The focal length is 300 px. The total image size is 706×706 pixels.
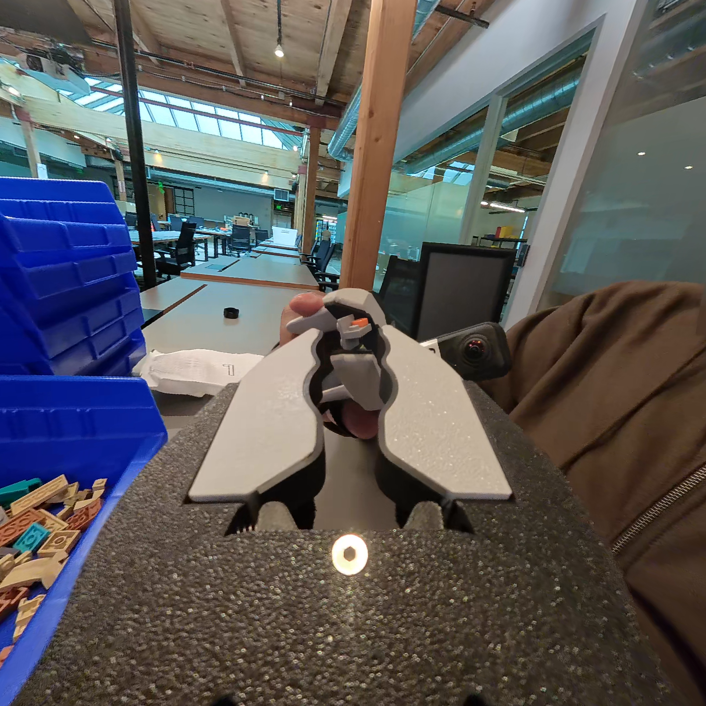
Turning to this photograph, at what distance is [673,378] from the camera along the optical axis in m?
0.28

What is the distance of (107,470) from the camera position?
0.849 feet

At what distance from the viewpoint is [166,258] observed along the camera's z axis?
12.332 ft

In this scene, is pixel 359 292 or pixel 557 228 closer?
pixel 359 292

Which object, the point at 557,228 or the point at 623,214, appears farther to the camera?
the point at 557,228

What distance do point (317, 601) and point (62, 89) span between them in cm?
692.7

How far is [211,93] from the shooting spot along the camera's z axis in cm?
474.6

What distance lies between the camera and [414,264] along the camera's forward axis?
1519mm

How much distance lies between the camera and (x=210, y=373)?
426 millimetres

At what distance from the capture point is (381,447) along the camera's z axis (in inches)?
2.87

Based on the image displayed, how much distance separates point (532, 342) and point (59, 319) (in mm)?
526

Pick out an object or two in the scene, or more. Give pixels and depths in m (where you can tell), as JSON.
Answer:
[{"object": "grey bench", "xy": [198, 328]}, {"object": "brown sleeve", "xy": [611, 401], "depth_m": 0.306}]

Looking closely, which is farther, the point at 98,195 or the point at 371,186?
the point at 371,186

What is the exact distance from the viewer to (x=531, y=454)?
7.1 cm

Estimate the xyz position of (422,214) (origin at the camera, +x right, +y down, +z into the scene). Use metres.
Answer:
(0.923, -1.835, 3.925)

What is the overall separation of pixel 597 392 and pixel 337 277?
2.60 metres

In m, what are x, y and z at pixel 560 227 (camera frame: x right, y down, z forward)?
(1.281, -0.776, 1.831)

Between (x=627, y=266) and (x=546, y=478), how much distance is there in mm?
2196
